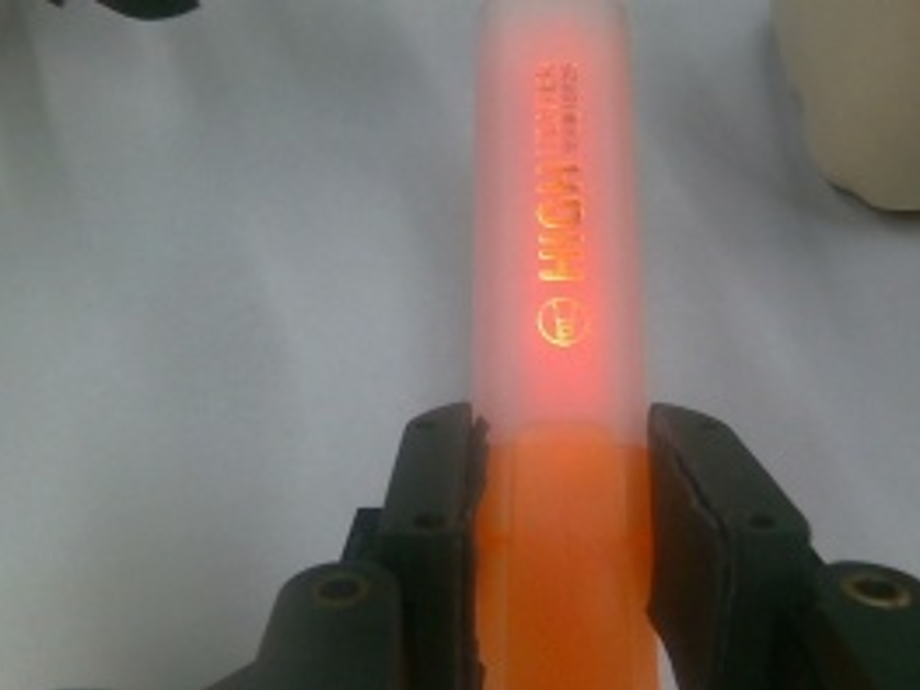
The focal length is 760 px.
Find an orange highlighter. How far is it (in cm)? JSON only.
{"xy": [568, 649], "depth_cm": 7.9}
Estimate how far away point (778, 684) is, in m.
0.071
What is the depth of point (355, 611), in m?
0.064
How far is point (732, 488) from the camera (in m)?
0.077
